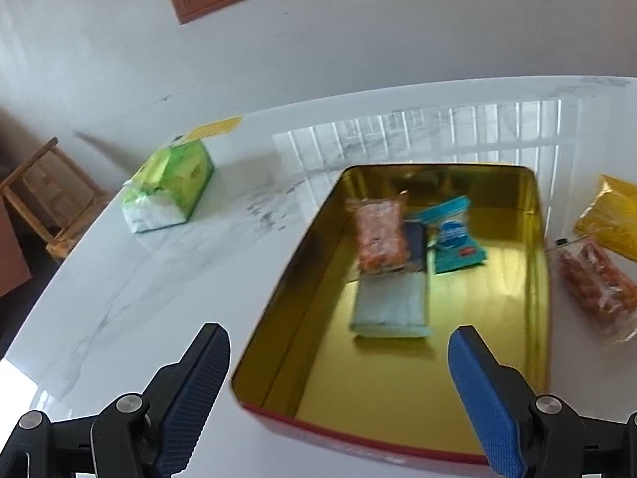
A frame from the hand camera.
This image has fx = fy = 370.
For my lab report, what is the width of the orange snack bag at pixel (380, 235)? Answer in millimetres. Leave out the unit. 36
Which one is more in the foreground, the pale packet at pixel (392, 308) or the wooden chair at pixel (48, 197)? pale packet
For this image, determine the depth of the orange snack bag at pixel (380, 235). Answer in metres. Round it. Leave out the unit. 0.28
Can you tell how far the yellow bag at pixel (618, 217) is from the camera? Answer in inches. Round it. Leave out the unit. 10
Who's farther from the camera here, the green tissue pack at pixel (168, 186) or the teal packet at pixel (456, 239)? green tissue pack
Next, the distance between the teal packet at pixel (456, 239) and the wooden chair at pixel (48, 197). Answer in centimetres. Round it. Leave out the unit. 172
